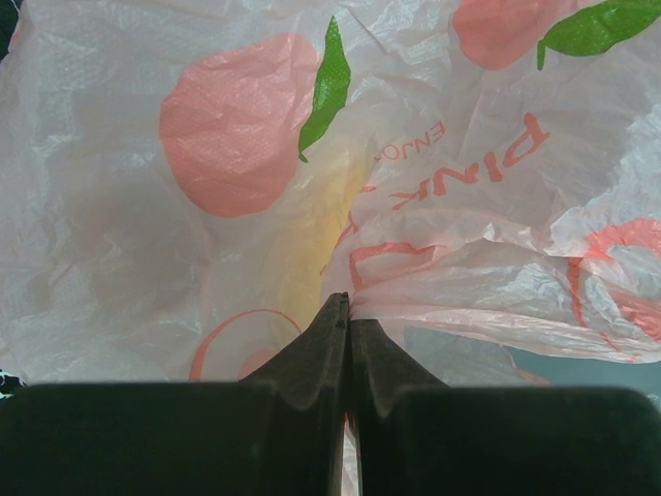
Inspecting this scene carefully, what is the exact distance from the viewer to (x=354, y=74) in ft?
0.683

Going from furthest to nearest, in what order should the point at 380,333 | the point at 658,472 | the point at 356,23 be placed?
1. the point at 356,23
2. the point at 380,333
3. the point at 658,472

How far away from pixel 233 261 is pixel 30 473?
182 mm

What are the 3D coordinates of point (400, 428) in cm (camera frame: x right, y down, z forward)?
(0.5, 1.4, 3.4)

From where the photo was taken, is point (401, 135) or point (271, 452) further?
point (401, 135)

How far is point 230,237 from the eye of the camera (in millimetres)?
211

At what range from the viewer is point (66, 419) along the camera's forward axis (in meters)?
0.033

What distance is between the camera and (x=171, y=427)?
3.2cm

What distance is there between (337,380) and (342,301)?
5.2cm

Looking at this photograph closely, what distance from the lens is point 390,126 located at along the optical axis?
20.9cm

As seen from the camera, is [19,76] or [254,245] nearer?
[19,76]

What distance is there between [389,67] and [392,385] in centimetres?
17.1

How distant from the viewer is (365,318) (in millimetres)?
124

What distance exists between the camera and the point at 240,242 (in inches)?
8.30

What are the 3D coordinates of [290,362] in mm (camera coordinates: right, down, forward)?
(-8, 23, 89)

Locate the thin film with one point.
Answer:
(234, 187)

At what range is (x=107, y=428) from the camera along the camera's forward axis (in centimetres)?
3.2
